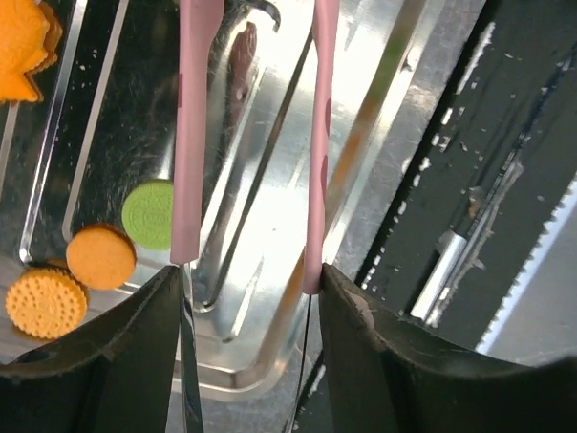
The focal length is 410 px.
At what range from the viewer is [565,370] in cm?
3.6

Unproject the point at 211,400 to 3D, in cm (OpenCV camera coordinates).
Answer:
(-5.9, 14.2, 31.2)

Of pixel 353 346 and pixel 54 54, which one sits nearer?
pixel 353 346

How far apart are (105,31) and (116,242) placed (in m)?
0.124

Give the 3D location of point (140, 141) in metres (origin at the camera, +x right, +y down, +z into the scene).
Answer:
(-0.091, -0.046, 0.247)

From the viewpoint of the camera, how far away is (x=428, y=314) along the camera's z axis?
325 millimetres

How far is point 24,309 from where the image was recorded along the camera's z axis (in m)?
0.248

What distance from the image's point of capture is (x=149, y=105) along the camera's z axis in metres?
0.242

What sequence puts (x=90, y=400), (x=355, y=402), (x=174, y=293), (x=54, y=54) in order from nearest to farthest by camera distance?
(x=90, y=400), (x=355, y=402), (x=174, y=293), (x=54, y=54)

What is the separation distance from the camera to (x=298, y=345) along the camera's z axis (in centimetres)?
31.3

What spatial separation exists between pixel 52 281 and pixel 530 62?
0.339 meters

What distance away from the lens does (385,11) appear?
25.5 cm

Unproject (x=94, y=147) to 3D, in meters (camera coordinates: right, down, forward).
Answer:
(-0.118, -0.042, 0.242)

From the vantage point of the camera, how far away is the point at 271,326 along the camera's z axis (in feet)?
0.992

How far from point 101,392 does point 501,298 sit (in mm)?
334

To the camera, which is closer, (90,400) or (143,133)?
(90,400)

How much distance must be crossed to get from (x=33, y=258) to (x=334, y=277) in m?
0.219

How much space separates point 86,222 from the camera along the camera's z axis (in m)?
0.254

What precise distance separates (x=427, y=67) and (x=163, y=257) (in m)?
0.211

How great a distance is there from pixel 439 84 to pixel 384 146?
0.052 meters

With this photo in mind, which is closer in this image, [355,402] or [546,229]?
[355,402]

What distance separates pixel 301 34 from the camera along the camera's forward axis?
0.249 m

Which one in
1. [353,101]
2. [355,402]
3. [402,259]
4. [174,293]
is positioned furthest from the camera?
[402,259]
